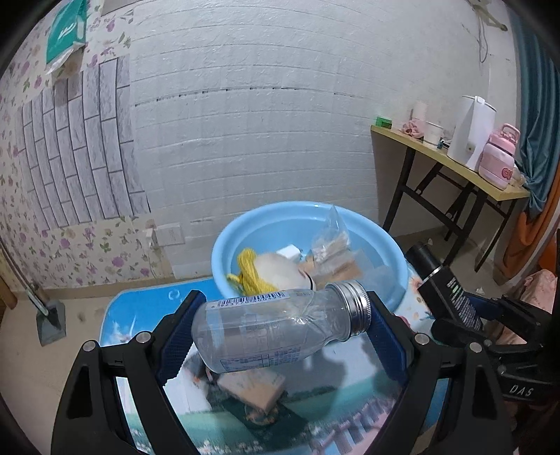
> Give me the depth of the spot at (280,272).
Approx. 0.195 meters
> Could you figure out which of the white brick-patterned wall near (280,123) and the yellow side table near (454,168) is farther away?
The white brick-patterned wall
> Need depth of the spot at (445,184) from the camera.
Approx. 1.091 meters
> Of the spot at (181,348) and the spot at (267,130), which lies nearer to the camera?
The spot at (181,348)
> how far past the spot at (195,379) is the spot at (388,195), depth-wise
Approx. 0.797 meters
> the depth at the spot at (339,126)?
Approx. 0.715 meters
